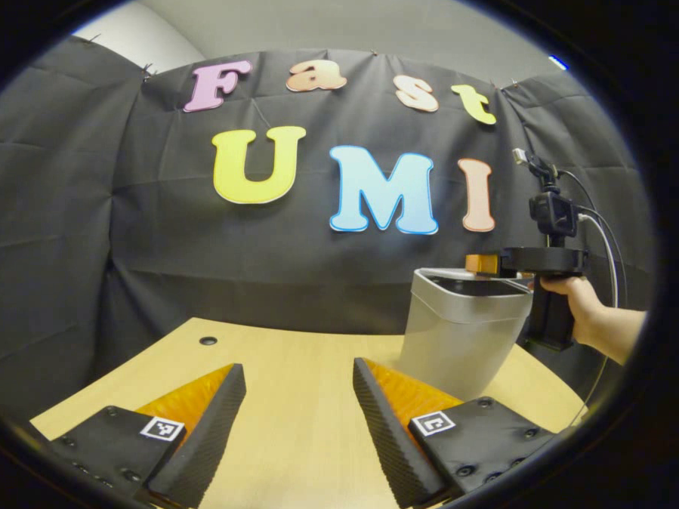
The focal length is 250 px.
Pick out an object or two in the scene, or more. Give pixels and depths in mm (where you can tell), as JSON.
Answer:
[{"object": "wooden table", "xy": [294, 427], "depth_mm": 349}, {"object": "cable", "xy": [604, 230]}, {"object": "grey desktop bin", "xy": [460, 336], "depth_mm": 359}]

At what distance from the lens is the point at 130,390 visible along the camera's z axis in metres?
0.309

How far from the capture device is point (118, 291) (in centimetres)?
73.3

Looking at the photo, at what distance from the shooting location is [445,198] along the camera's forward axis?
75.6cm

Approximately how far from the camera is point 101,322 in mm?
611

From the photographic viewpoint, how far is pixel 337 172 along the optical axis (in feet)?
2.406

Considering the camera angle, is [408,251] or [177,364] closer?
[177,364]

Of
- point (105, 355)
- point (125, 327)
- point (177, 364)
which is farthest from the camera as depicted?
point (125, 327)

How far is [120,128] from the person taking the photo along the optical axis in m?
0.603

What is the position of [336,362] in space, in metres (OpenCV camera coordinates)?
(0.003, 0.341, 0.619)

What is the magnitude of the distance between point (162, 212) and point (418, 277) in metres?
0.891

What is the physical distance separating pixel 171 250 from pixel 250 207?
36.6cm

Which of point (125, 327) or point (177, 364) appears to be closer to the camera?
point (177, 364)

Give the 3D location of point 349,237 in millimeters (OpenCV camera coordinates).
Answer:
(32, -61, 759)

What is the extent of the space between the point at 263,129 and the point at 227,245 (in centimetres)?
47.9

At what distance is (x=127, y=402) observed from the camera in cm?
26.5

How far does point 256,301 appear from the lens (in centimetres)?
77.6

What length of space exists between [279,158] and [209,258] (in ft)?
1.500
